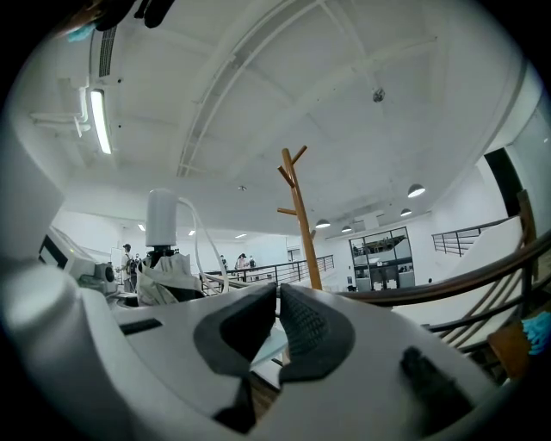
I'd like to know the distance between the spot at (360, 275) and the spot at (380, 188). Report lengths in meters. Tell me briefly.
Looks like 4.91 metres.
quick q: the spot at (360, 275) under 10 metres from the cam? (Y/N)
Y
dist the spot at (281, 139) to the spot at (227, 162)? Report lengths in meters. Tell me briefly.
1.45 metres
Of the two, the spot at (380, 188) and the spot at (255, 139), which one is farther back? Tell me briefly.
The spot at (380, 188) is the farther one.
Between the spot at (227, 162) and the spot at (262, 131), which is further from where the shot was taken? Tell me briefly.
It would be the spot at (227, 162).
From the camera's point of view, which is nearer: the spot at (387, 236) or the spot at (281, 139)? Tell me briefly.
The spot at (281, 139), it seems.
